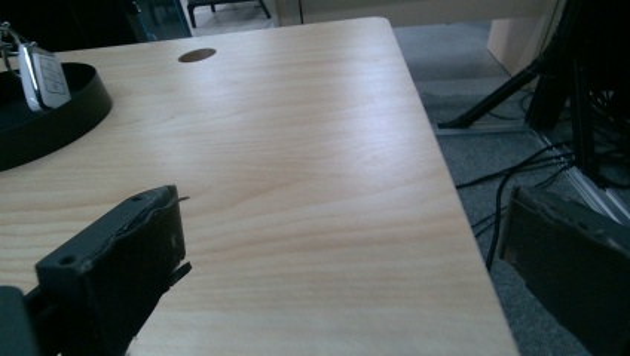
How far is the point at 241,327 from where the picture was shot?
13.6 cm

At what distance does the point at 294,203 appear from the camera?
0.618ft

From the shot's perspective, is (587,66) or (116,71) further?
(587,66)

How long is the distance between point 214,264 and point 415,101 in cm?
19.7

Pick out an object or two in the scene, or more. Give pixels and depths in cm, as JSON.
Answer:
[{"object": "fob", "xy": [43, 73], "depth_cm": 28.5}]

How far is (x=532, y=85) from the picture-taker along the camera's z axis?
1.461 metres

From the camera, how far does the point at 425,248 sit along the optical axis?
0.155 m

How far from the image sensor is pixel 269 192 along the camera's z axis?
199mm

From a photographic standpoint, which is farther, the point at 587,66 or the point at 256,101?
the point at 587,66

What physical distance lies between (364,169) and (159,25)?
1875 millimetres

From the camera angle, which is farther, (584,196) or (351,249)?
(584,196)

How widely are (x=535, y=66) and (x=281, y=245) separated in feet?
4.474

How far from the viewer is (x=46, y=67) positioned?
0.955 ft

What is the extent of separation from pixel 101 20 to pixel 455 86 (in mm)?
1595

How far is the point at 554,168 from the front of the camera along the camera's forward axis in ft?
3.735

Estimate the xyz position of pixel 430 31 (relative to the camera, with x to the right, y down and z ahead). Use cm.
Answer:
(81.3, -102.5, 225.6)

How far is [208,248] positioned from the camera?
171mm

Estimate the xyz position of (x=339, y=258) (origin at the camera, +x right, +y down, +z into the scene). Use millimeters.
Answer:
(12, 39, 156)
